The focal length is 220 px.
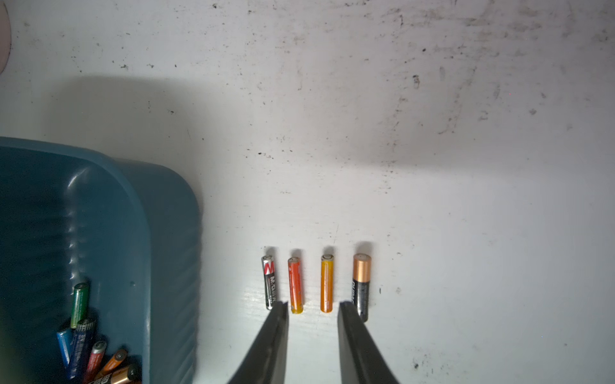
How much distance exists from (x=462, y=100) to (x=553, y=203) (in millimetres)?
93

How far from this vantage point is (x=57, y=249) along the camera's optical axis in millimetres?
205

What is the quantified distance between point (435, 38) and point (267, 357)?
20.0 centimetres

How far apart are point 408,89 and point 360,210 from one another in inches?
3.56

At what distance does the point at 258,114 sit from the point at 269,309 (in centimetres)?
15.2

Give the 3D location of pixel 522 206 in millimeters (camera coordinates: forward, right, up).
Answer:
(155, 155, -10)

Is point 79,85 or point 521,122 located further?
point 79,85

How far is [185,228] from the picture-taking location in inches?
6.51

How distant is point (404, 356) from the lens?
7.06 inches

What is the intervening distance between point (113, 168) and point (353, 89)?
163 mm

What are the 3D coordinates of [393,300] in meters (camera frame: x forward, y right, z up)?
(0.176, 0.070, -0.083)

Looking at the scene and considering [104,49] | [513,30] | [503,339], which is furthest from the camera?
[104,49]

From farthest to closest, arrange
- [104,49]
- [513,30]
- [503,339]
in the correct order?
[104,49]
[503,339]
[513,30]

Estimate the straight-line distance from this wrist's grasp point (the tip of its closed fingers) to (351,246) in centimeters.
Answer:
8.8

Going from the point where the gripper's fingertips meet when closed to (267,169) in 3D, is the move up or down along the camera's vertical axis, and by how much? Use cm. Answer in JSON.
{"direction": "up", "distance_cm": 6.8}

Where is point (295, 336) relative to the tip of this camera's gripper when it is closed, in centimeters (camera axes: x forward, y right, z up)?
(9.6, -1.1, -6.9)

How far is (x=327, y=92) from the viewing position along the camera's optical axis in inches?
6.54

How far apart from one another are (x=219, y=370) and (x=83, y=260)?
0.169m

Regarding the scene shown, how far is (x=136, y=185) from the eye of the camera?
0.420ft

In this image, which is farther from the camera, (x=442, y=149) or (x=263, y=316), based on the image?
(x=263, y=316)

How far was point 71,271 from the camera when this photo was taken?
8.47 inches

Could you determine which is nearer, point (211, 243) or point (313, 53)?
point (313, 53)

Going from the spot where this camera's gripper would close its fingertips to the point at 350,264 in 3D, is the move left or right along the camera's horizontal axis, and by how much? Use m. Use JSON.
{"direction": "right", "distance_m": 0.035}

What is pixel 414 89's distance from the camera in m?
0.157

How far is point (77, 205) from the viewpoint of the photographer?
20.9cm

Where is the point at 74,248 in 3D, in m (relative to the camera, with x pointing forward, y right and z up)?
(0.214, -0.231, -0.052)

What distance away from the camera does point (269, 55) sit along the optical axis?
169 millimetres
